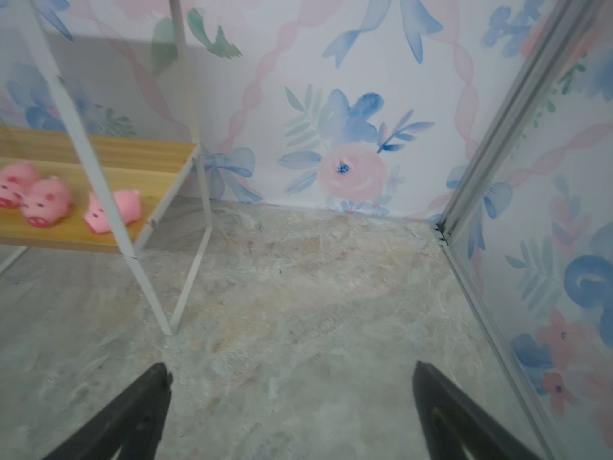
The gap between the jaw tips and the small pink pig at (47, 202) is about 27.3 centimetres.
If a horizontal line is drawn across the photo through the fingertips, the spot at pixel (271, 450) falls below it.
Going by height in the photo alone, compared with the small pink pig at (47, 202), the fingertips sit lower.
